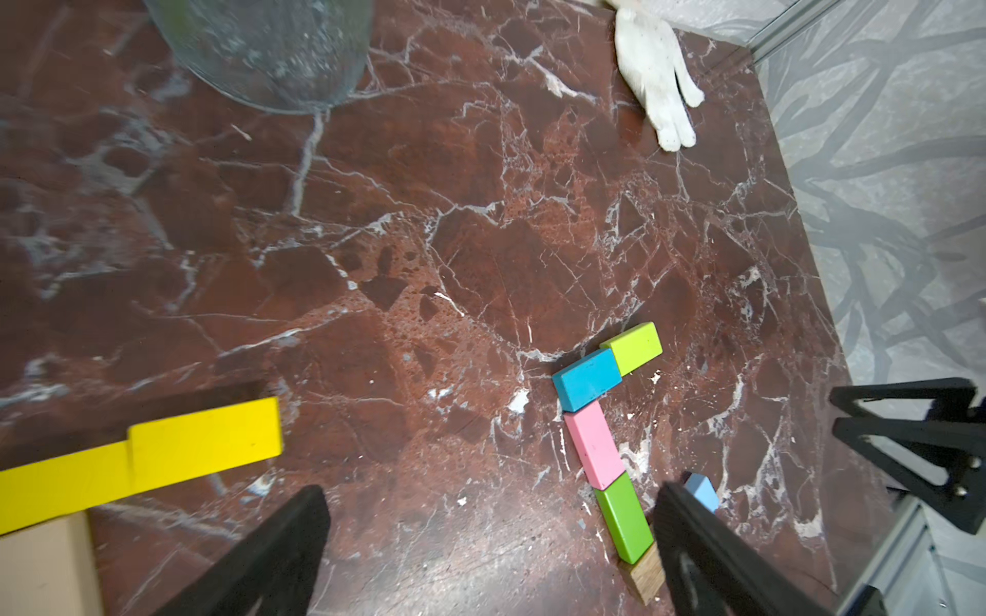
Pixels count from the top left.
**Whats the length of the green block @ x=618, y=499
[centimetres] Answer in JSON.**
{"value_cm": 6}

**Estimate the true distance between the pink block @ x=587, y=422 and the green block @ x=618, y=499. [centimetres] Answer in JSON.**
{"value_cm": 6}

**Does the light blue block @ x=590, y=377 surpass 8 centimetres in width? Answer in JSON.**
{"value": false}

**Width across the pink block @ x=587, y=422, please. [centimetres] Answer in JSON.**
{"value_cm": 3}

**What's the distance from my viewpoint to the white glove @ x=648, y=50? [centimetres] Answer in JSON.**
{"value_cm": 41}

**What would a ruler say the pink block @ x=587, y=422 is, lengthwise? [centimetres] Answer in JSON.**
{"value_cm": 6}

